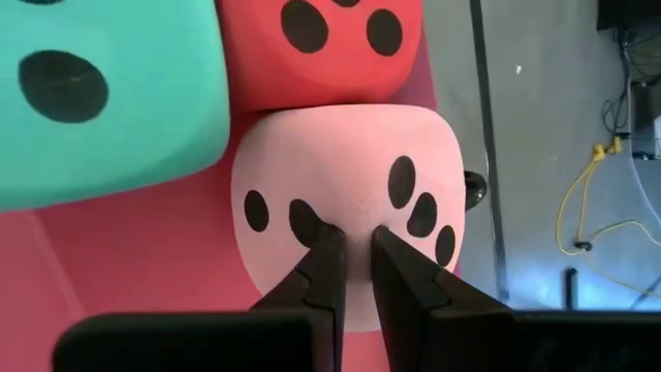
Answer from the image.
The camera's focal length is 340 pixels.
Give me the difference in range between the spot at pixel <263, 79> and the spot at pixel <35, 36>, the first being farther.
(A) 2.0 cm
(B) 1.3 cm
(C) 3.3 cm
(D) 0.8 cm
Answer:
(C) 3.3 cm
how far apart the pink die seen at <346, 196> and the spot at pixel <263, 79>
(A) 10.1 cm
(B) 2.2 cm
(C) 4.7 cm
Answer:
(C) 4.7 cm
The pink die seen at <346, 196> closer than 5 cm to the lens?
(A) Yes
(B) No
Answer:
(B) No
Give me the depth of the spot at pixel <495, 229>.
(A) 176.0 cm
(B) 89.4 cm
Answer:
(A) 176.0 cm
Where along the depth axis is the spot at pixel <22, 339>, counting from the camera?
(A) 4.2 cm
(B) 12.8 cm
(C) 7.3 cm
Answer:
(B) 12.8 cm
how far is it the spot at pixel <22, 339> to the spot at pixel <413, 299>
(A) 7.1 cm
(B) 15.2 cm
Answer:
(B) 15.2 cm
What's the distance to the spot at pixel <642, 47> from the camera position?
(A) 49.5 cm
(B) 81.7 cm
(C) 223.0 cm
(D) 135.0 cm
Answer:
(C) 223.0 cm
